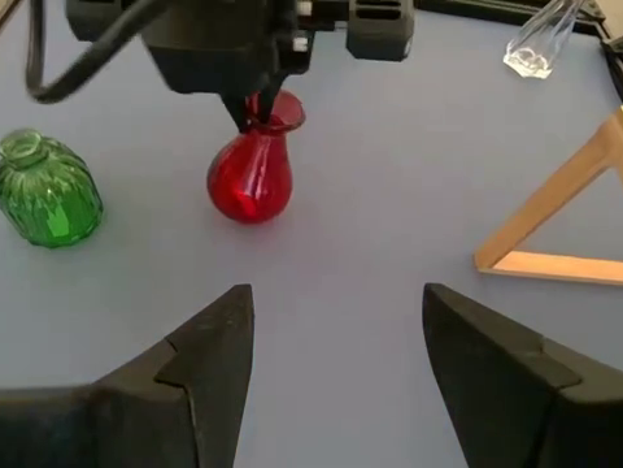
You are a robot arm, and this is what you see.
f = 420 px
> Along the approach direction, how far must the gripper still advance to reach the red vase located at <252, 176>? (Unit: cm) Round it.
19 centimeters.
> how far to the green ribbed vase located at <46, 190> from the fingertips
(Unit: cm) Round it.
25 centimeters.
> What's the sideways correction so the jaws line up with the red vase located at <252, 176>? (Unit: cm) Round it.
Left 4 centimeters.
